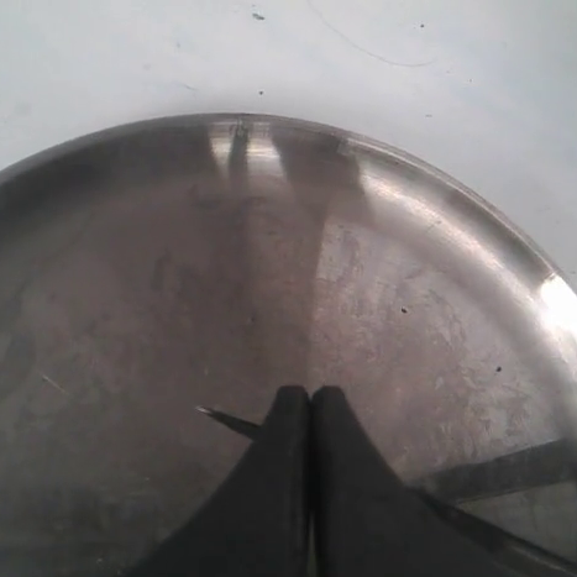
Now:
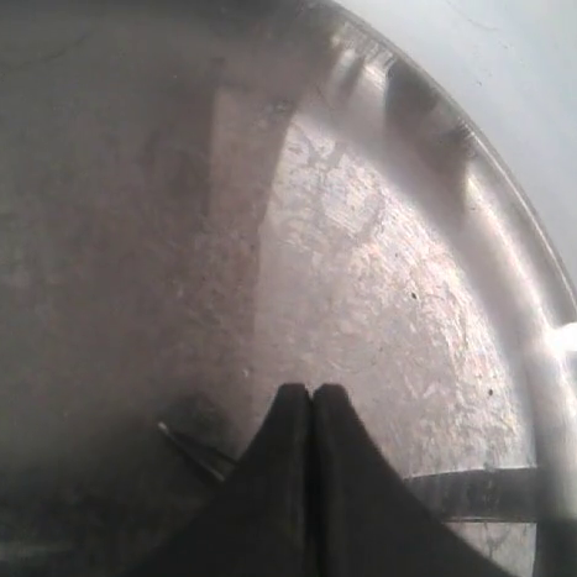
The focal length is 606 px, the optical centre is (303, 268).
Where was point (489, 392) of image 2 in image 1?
[497, 369]
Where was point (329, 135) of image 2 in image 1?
[297, 210]
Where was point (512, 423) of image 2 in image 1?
[526, 389]
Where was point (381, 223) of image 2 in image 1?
[359, 262]
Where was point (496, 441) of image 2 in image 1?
[513, 409]
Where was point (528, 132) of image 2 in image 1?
[484, 132]
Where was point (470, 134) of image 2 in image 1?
[420, 160]
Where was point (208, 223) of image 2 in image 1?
[214, 312]
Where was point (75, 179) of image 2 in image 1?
[112, 316]
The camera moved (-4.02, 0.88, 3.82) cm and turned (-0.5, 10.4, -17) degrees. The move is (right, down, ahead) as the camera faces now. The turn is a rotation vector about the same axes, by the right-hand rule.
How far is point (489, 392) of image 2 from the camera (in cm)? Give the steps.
Same point in image 1: (497, 369)
Lens distortion: small
Corrected for the turn = (497, 369) rotated by (0.5, -10.4, 17) degrees = (347, 395)
Disparity in x = 347 - 489 = -142 px
Pixels from centre = 347 - 303 = 44 px
Depth = (focal length · move right - pixels from centre · move ahead) / disparity = (606 · (-4.02) - 44 · 3.82) / (-142) = (-2436.12 - 168.08) / (-142) = -2604.2 / (-142) = 18.3 cm
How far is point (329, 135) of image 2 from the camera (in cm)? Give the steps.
Same point in image 1: (297, 210)
Lens distortion: small
Corrected for the turn = (297, 210) rotated by (0.5, -10.4, 17) degrees = (206, 188)
Disparity in x = 206 - 329 = -123 px
Pixels from centre = 206 - 303 = -97 px
Depth = (focal length · move right - pixels from centre · move ahead) / disparity = (606 · (-4.02) - (-97) · 3.82) / (-123) = (-2436.12 - (-370.54)) / (-123) = -2065.58 / (-123) = 16.8 cm
